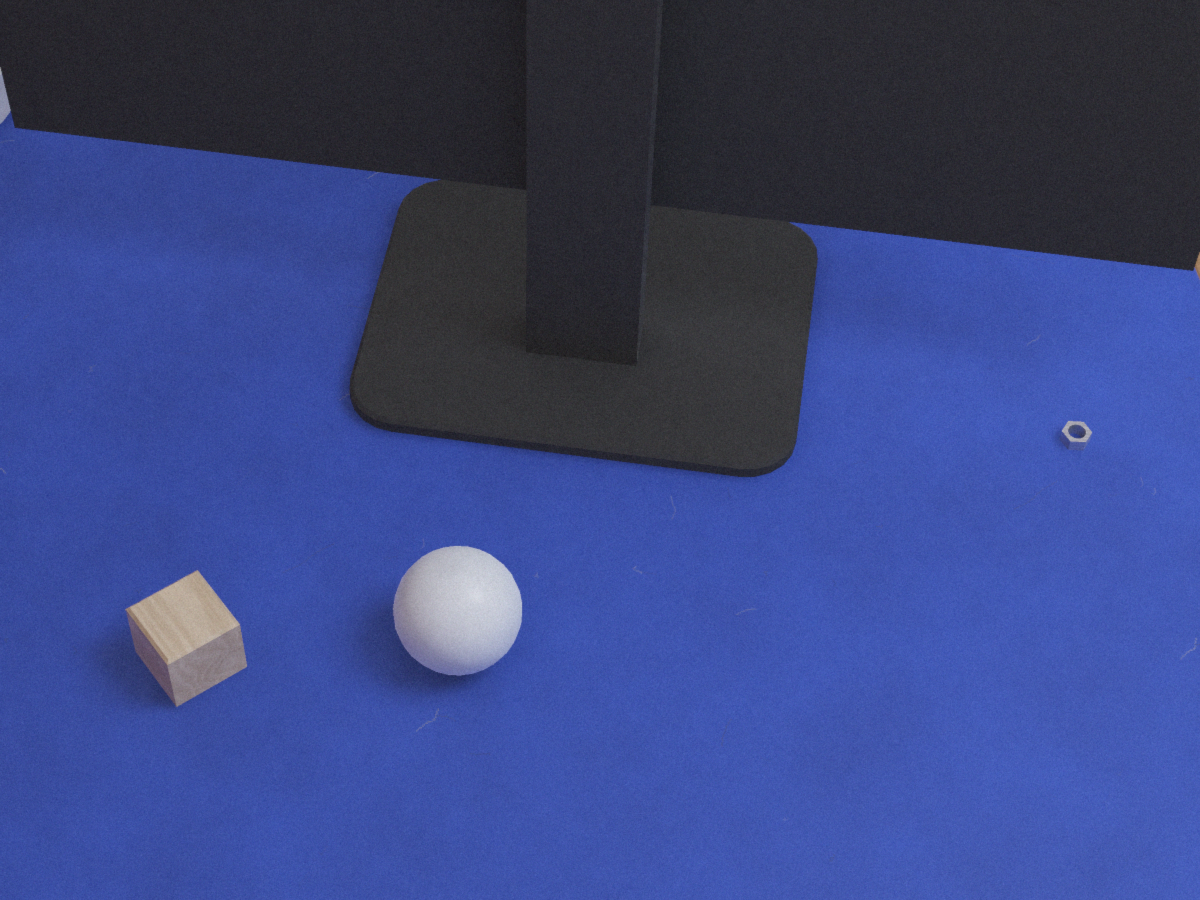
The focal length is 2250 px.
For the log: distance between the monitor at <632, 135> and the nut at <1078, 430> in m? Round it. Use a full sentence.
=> The 3D distance between the monitor at <632, 135> and the nut at <1078, 430> comes to 0.28 meters.
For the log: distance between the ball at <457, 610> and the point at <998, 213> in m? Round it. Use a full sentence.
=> The 3D distance between the ball at <457, 610> and the point at <998, 213> comes to 0.31 meters.
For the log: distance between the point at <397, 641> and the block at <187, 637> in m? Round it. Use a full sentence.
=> The 3D distance between the point at <397, 641> and the block at <187, 637> comes to 0.10 meters.
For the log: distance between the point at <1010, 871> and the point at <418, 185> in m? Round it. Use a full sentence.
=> The 3D distance between the point at <1010, 871> and the point at <418, 185> comes to 0.49 meters.
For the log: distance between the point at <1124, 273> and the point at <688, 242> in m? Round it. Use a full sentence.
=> The 3D distance between the point at <1124, 273> and the point at <688, 242> comes to 0.23 meters.
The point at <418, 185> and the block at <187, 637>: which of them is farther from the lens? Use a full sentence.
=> Between the point at <418, 185> and the block at <187, 637>, the one lying at greater depth is the point at <418, 185>.
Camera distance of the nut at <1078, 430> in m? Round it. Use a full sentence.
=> The scene depth at the nut at <1078, 430> is 1.10 meters.
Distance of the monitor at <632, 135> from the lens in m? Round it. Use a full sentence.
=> Judging by eye, the monitor at <632, 135> is 0.99 meters from the camera.
